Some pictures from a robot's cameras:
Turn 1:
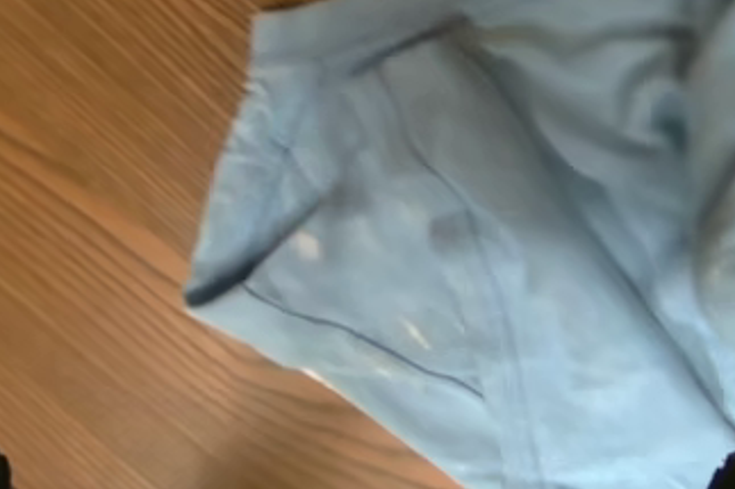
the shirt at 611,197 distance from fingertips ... 17.2 cm
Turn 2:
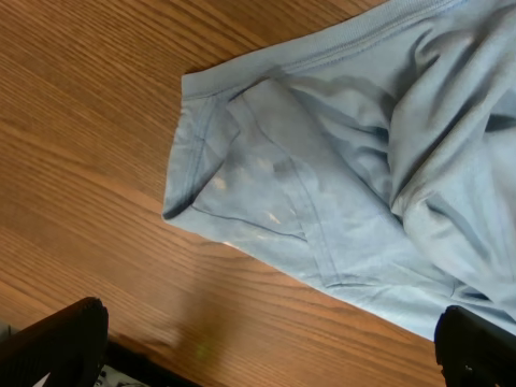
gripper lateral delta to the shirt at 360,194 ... 6.7 cm right
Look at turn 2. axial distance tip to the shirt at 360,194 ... 17.2 cm
